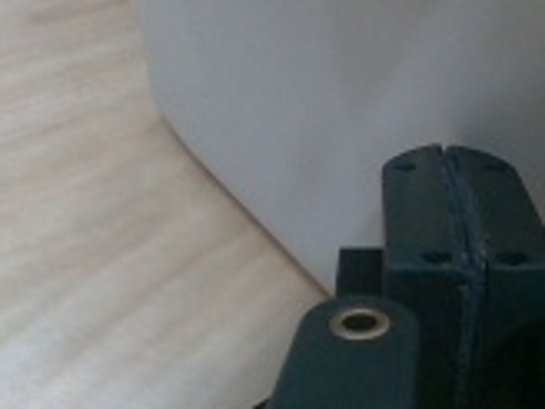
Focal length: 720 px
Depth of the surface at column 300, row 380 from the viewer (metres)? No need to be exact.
0.06
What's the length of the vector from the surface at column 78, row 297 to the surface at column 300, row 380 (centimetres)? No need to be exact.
11
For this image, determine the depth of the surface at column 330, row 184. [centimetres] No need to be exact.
15
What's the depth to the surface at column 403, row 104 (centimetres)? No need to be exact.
11
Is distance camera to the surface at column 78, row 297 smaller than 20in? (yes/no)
Yes.
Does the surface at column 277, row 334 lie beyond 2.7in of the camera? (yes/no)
Yes.
